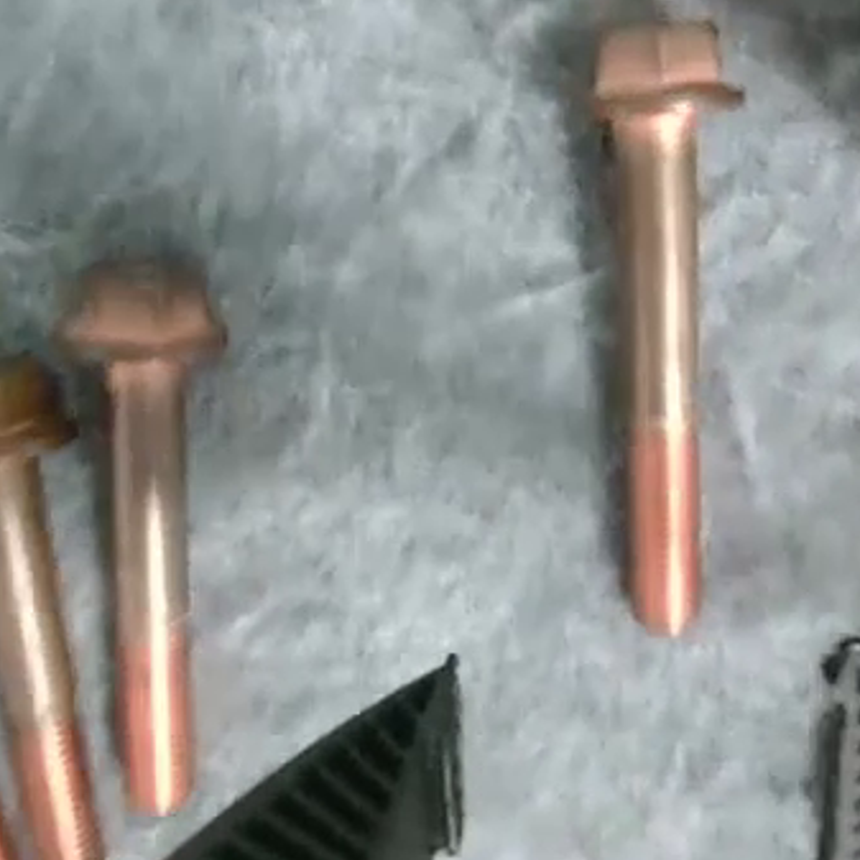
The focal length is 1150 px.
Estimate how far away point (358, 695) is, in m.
0.162
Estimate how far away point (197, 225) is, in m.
0.145
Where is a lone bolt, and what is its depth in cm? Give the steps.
Location: (654, 338)
Edges: (662, 25), (701, 567)
Span in the image = √((701 - 662)² + (567 - 25)²) = 543 px
Physical span ≈ 6.7 cm
Depth = focal length × physical span / span in the image = 1150 × 6.7 / 543 = 14.2 cm
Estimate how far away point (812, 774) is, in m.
0.164
